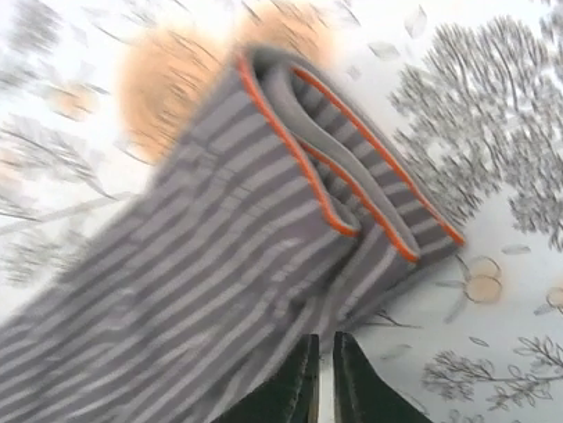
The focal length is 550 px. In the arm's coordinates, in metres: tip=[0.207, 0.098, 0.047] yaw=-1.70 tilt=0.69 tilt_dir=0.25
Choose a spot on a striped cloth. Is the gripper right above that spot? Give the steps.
Striped cloth: pixel (282, 221)
Spot straight below the gripper: (353, 314)
Gap right in the picture ~ -0.019 m
Gap up in the picture ~ 0.032 m
Picture right, in the arm's axes = (cos(yaw), sin(yaw)) = (cos(-1.70), sin(-1.70)) = (-0.129, -0.992)
Picture up, in the arm's axes = (-sin(yaw), cos(yaw)) = (0.992, -0.129)
Move = gap right * picture right + gap up * picture up = -0.019 * (-0.129, -0.992) + 0.032 * (0.992, -0.129) = (0.034, 0.015) m
Target = tip + move = (0.207, 0.098) + (0.034, 0.015) = (0.241, 0.113) m
Length of the move = sqrt(0.034**2 + 0.015**2) = 0.037 m
Lined up (within 0.02 m)? 0.037 >= 0.02, so no
